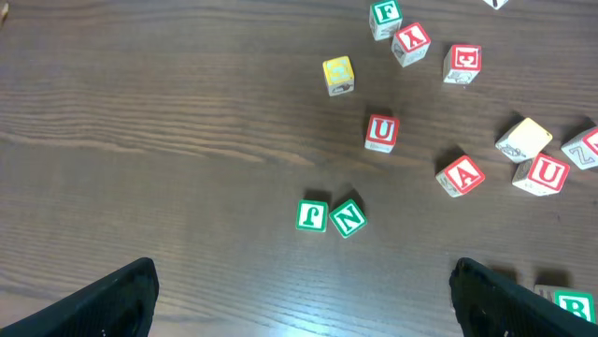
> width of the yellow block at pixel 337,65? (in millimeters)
29 mm.
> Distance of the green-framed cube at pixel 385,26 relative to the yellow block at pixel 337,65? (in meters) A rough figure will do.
0.08 m.
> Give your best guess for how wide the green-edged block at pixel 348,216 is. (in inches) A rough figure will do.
1 in.
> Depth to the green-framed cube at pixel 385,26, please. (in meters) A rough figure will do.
0.35 m.
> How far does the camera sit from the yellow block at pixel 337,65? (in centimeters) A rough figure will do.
34 cm.
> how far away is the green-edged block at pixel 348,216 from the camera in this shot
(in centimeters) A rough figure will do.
31 cm.
